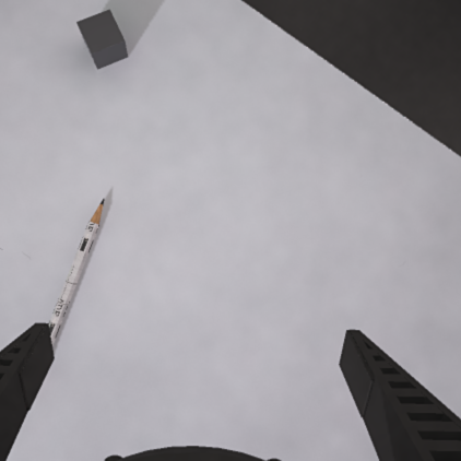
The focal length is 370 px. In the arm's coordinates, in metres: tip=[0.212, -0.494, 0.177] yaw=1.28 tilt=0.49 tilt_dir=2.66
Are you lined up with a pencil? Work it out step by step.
Pencil: at (74, 272)
Where the gripper would land: (180, 291)
Offset right in the image ≈ -0.072 m
Offset up in the image ≈ 0.013 m
Image right, in the arm's axes = (cos(yaw), sin(yaw)) = (cos(1.28), sin(1.28)) = (0.287, 0.958)
Image up, in the arm's axes = (-sin(yaw), cos(yaw)) = (-0.958, 0.287)
Move = offset right × image right + offset up × image up = -0.072 × (0.287, 0.958) + 0.013 × (-0.958, 0.287) = (-0.033, -0.065) m
Target = tip + move = (0.212, -0.494) + (-0.033, -0.065) = (0.179, -0.559) m
Length of the move = √((-0.033)² + (-0.065)²) = 0.073 m
Lined up (within 0.02 m)? 0.073 ≥ 0.02, so no
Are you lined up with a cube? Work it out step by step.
Cube: at (103, 38)
Where the gripper would land: (180, 291)
Offset right in the image ≈ -0.058 m
Offset up in the image ≈ 0.169 m
Image right, in the arm's axes = (cos(yaw), sin(yaw)) = (cos(1.28), sin(1.28)) = (0.287, 0.958)
Image up, in the arm's axes = (-sin(yaw), cos(yaw)) = (-0.958, 0.287)
Move = offset right × image right + offset up × image up = -0.058 × (0.287, 0.958) + 0.169 × (-0.958, 0.287) = (-0.179, -0.007) m
Target = tip + move = (0.212, -0.494) + (-0.179, -0.007) = (0.033, -0.501) m
Length of the move = √((-0.179)² + (-0.007)²) = 0.179 m
Lined up (within 0.02 m)? 0.179 ≥ 0.02, so no
